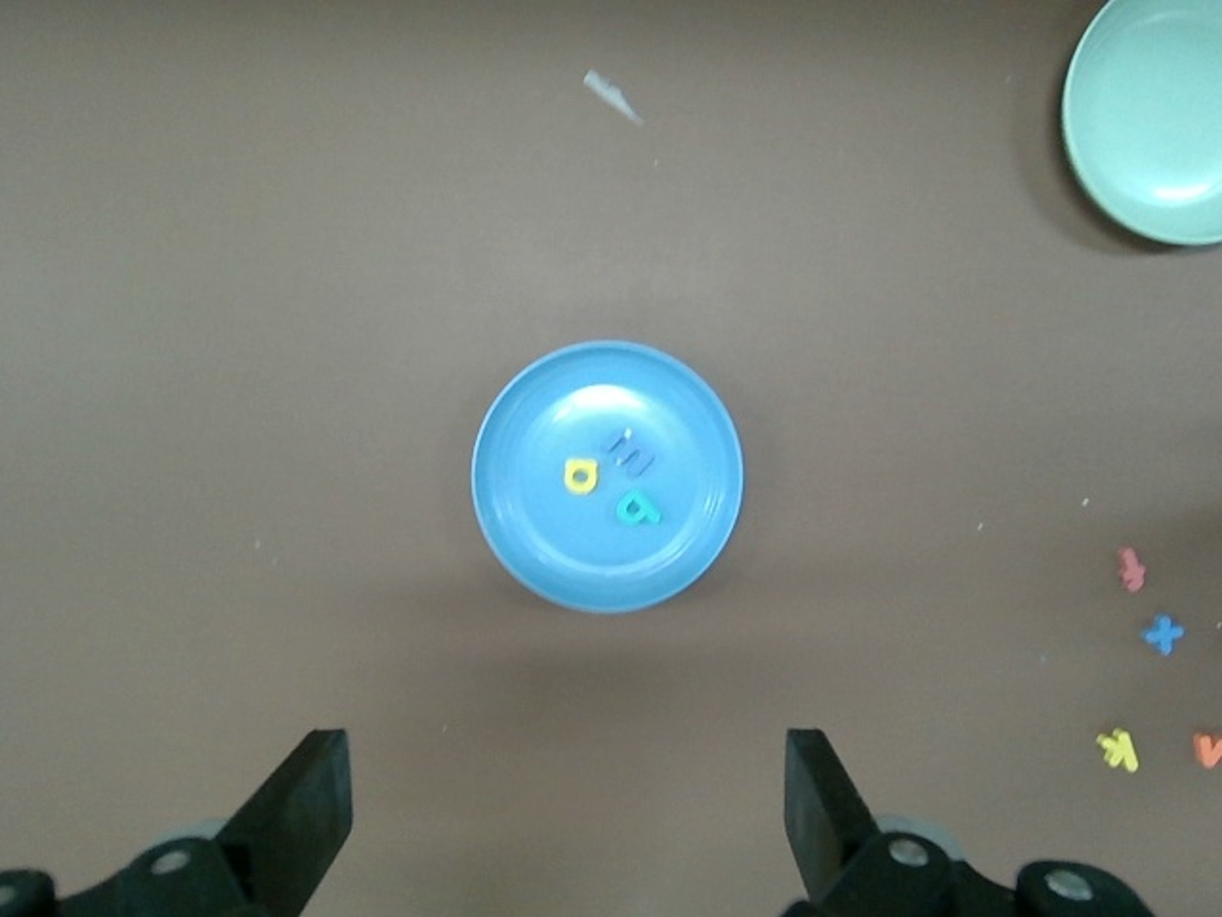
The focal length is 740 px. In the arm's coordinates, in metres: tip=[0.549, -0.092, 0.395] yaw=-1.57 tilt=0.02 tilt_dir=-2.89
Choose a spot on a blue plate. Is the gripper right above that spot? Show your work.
Blue plate: pixel (552, 553)
Spot straight below the gripper: (601, 495)
Error right in the image ≈ -0.037 m
Error up in the image ≈ -0.042 m
Image right, in the arm's axes = (cos(yaw), sin(yaw)) = (cos(-1.57), sin(-1.57)) = (0.001, -1.000)
Image up, in the arm's axes = (-sin(yaw), cos(yaw)) = (1.000, 0.001)
Move = error right × image right + error up × image up = -0.037 × (0.001, -1.000) + (-0.042) × (1.000, 0.001) = (-0.042, 0.037) m
New position = tip + move = (0.549, -0.092) + (-0.042, 0.037) = (0.507, -0.055) m
Distance to move = √((-0.042)² + 0.037²) = 0.056 m
Lined up (within 0.02 m)? 0.056 ≥ 0.02, so no
